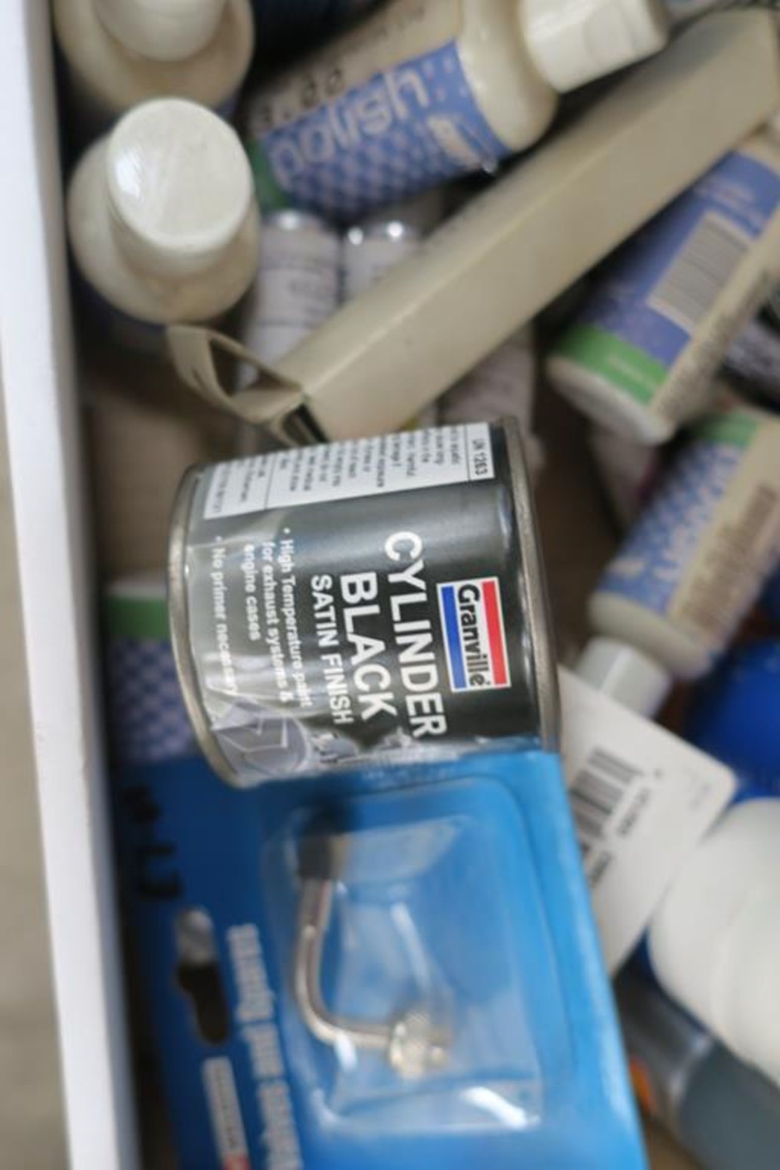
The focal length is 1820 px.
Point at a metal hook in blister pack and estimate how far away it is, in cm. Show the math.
Position in the image: (334, 1028)
Edges: (302, 846), (404, 1078)
Size in the image = sqrt((404 - 302)**2 + (1078 - 846)**2) = 253 px
Actual size ~ 5.0 cm
Distance = focal length * actual size / size in the image = 1820 * 5.0 / 253 = 36.0 cm
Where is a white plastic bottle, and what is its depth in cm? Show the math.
Position in the image: (164, 220)
Edges: (147, 347), (178, 101)
Size in the image = sqrt((178 - 147)**2 + (347 - 101)**2) = 248 px
Actual size ~ 4.4 cm
Distance = focal length * actual size / size in the image = 1820 * 4.4 / 248 = 32.3 cm
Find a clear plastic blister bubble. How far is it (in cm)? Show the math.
Position in the image: (414, 961)
Edges: (379, 796), (453, 1129)
Size in the image = sqrt((453 - 379)**2 + (1129 - 796)**2) = 341 px
Actual size ~ 6.9 cm
Distance = focal length * actual size / size in the image = 1820 * 6.9 / 341 = 36.8 cm
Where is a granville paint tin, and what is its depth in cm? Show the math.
Position in the image: (362, 602)
Edges: (173, 641), (538, 568)
Size in the image = sqrt((538 - 173)**2 + (641 - 568)**2) = 372 px
Actual size ~ 6.3 cm
Distance = focal length * actual size / size in the image = 1820 * 6.3 / 372 = 30.8 cm
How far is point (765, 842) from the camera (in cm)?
36.3
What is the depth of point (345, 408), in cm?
35.1
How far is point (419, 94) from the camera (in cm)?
35.5
